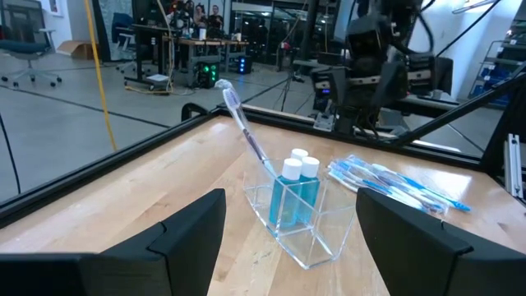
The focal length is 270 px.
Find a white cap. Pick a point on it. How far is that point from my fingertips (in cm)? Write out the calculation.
Where the fingertips would meet: at (289, 197), depth ~ 11.0 cm
White cap: at (291, 172), depth ~ 32.7 cm
Ahead = object depth - fingertip depth = 32.7 - 11.0 = 21.7 cm
Right of the fingertips ~ 2.2 cm
Down from the fingertips ~ 0.7 cm
Straight-line distance = sqrt(ahead**2 + right**2 + down**2) = sqrt(21.7**2 + 2.2**2 + 0.7**2) = 21.8 cm
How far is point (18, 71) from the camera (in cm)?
337.5
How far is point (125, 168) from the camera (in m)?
0.43
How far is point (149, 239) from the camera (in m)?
0.06
